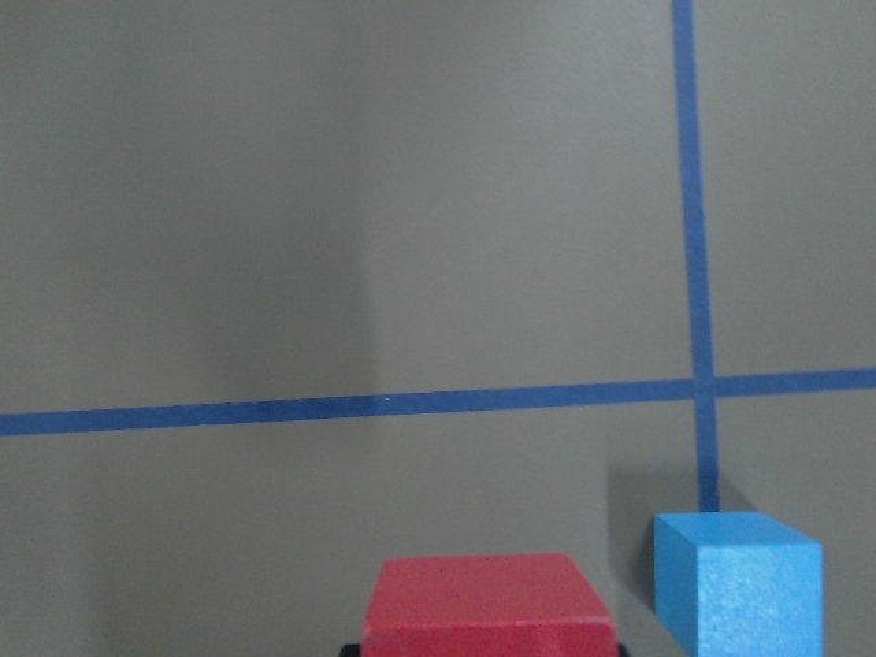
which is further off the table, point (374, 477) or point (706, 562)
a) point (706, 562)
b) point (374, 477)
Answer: a) point (706, 562)
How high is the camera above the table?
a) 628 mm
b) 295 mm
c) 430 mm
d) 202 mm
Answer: b) 295 mm
